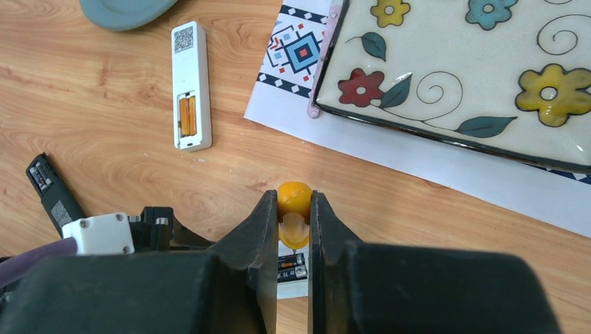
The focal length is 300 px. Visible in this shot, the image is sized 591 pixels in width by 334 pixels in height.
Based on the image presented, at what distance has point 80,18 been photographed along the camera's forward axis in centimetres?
44.2

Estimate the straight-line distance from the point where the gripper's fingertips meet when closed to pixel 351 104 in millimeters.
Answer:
146

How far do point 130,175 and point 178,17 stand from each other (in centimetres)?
20.8

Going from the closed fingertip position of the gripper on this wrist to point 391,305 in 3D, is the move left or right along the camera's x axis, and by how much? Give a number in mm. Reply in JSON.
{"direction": "right", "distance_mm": 16}

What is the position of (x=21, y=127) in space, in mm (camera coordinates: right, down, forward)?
(-400, -56, 437)

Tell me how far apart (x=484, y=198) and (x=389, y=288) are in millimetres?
244

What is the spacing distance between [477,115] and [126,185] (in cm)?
36.9

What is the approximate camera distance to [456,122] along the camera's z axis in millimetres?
233

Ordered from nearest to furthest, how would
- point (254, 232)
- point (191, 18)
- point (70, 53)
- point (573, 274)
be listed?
point (254, 232), point (573, 274), point (191, 18), point (70, 53)

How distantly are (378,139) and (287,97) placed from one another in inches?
3.92

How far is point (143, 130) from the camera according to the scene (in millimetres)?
361

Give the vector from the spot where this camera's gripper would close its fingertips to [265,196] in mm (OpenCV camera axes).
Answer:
(-6, -4, -14)

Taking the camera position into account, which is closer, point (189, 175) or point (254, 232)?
point (254, 232)

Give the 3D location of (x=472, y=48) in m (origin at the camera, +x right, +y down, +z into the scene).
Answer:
(0.149, -0.097, 0.246)

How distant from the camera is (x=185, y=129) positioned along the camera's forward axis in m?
0.317

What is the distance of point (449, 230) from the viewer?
238mm

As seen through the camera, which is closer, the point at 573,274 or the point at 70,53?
the point at 573,274

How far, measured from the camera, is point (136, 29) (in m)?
0.398

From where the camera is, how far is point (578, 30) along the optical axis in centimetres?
22.3

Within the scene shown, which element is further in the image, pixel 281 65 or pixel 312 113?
pixel 281 65

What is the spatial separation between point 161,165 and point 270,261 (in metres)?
0.293

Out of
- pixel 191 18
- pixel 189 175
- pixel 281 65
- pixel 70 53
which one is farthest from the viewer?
pixel 70 53

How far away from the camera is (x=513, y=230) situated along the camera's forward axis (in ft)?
0.737

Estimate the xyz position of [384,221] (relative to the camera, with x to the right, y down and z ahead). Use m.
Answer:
(0.078, 0.048, 0.255)

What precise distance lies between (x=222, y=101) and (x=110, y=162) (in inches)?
6.56

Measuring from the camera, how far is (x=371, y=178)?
0.265 m

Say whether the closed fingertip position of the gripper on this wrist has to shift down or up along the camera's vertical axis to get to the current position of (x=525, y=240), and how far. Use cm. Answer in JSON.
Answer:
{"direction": "down", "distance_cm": 3.8}
